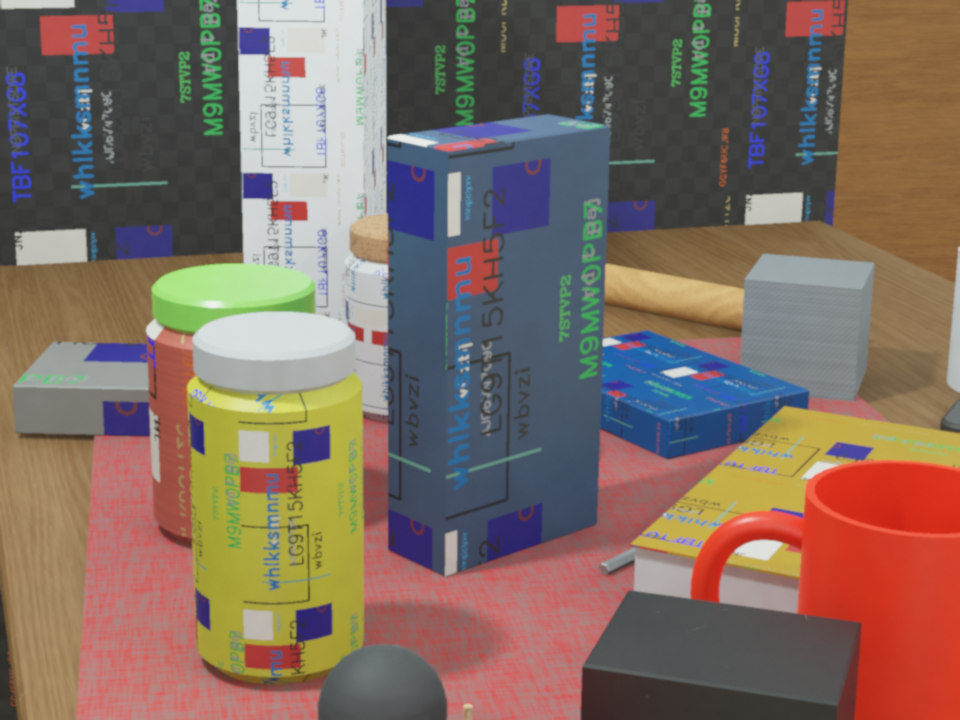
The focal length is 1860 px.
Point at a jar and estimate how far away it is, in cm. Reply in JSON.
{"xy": [276, 495], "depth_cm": 64.6}
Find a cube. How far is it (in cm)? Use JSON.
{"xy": [808, 322], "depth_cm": 99.8}
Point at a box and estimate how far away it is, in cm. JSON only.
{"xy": [684, 396], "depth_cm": 93.9}
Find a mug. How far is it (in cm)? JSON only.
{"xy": [873, 576], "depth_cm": 58.7}
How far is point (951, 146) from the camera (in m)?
4.504
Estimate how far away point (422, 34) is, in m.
1.318
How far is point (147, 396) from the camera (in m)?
0.926
